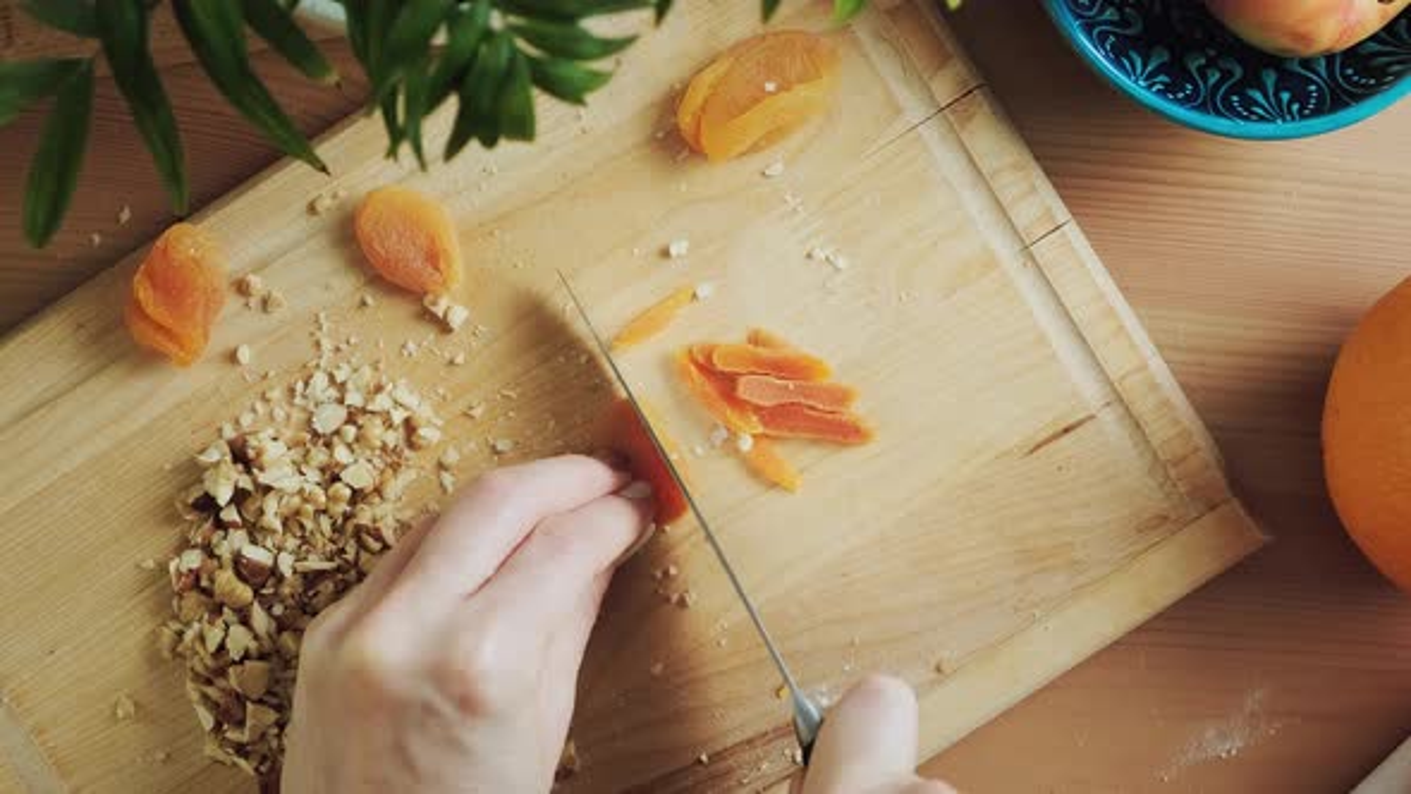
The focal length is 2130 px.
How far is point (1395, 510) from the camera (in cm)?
66.9
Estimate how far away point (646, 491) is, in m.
0.705
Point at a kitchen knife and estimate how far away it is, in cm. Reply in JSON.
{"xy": [795, 692], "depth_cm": 68.8}
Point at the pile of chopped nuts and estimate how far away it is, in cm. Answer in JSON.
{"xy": [283, 546], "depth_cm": 70.9}
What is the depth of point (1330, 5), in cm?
65.7
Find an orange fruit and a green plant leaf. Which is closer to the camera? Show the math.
Orange fruit: at (756, 94), depth ≈ 71.5 cm
Green plant leaf: at (58, 156), depth ≈ 56.6 cm
Depths: 56.6 < 71.5
Closer: green plant leaf
